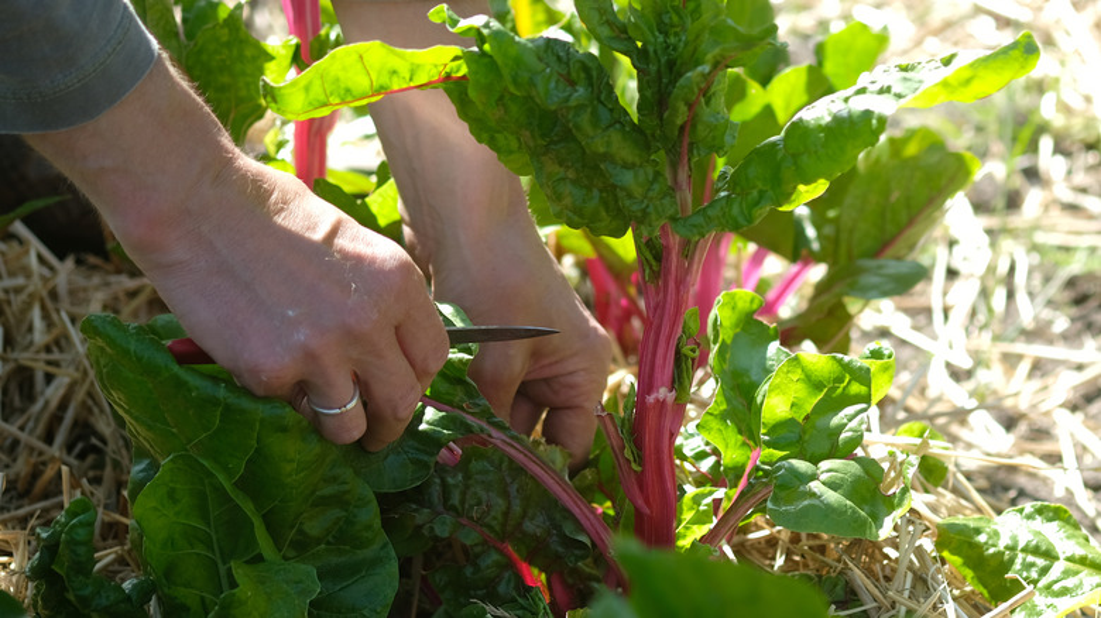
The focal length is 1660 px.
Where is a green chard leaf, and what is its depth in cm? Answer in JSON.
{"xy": [846, 134], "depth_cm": 70.6}
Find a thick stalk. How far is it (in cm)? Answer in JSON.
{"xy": [659, 390], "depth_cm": 79.4}
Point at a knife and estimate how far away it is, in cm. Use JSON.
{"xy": [453, 335], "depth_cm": 81.6}
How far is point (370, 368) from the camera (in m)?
0.76
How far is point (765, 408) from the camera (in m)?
0.82
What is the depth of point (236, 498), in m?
0.76
